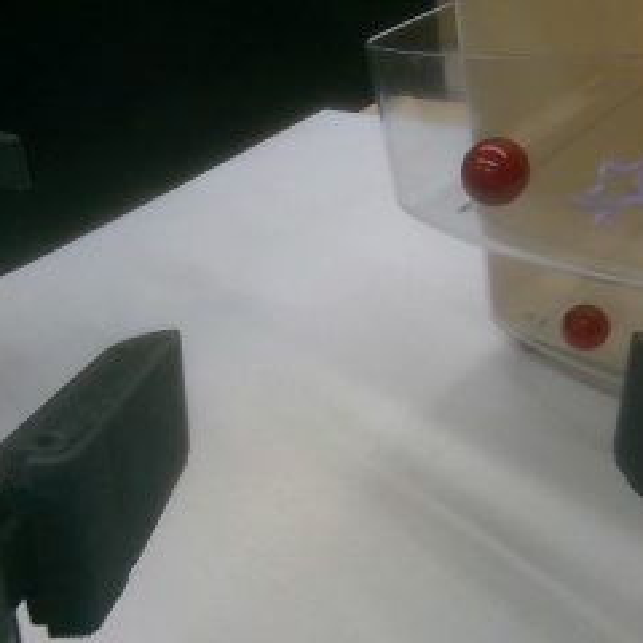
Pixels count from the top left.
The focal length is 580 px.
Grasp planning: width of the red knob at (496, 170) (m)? 0.017 m.
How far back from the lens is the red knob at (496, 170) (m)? 0.145 m.
